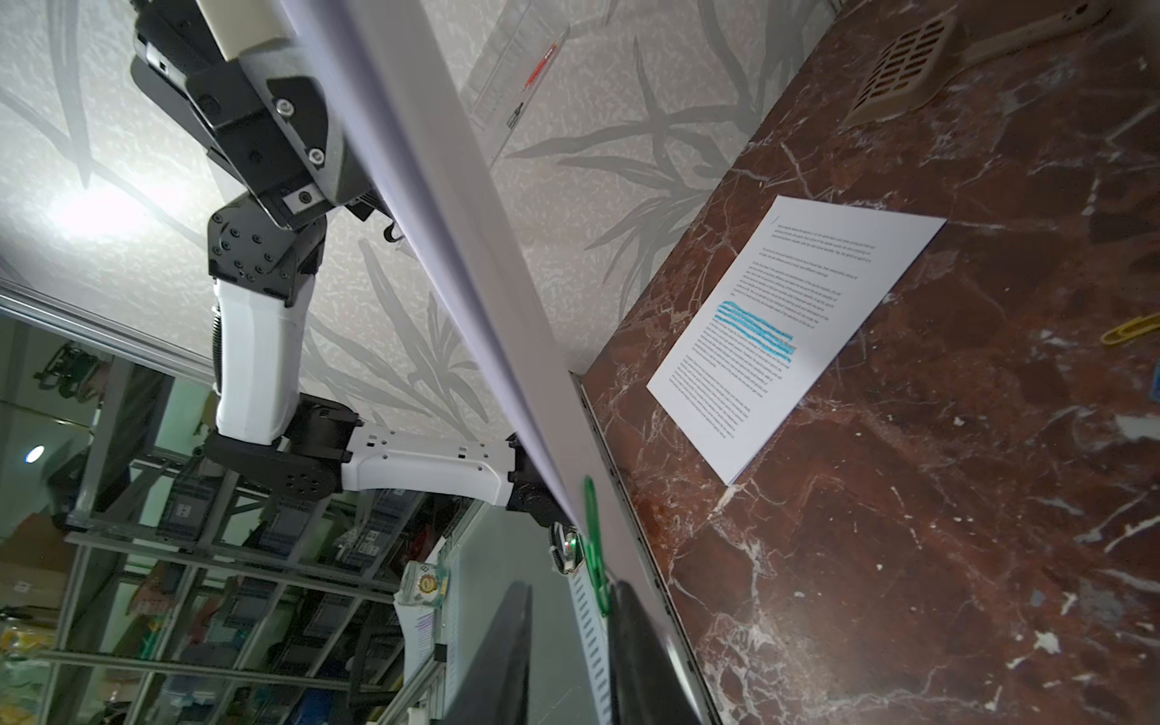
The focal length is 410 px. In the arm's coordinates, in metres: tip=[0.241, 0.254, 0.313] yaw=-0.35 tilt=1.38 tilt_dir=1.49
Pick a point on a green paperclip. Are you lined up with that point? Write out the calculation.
Green paperclip: pixel (589, 504)
Where the gripper would land if lowered straight down: (1023, 722)
Offset right in the image ≈ 0.003 m
Offset up in the image ≈ 0.023 m
Image right, in the arm's axes = (cos(yaw), sin(yaw)) = (cos(-0.35), sin(-0.35)) = (0.939, -0.343)
Image up, in the arm's axes = (-sin(yaw), cos(yaw)) = (0.343, 0.939)
Move = offset right * image right + offset up * image up = 0.003 * (0.939, -0.343) + 0.023 * (0.343, 0.939) = (0.011, 0.021) m
Target = tip + move = (0.241, 0.254) + (0.011, 0.021) = (0.252, 0.275) m
Distance to move = sqrt(0.011^2 + 0.021^2) = 0.024 m
Lined up (within 0.02 m)? 0.024 >= 0.02, so no
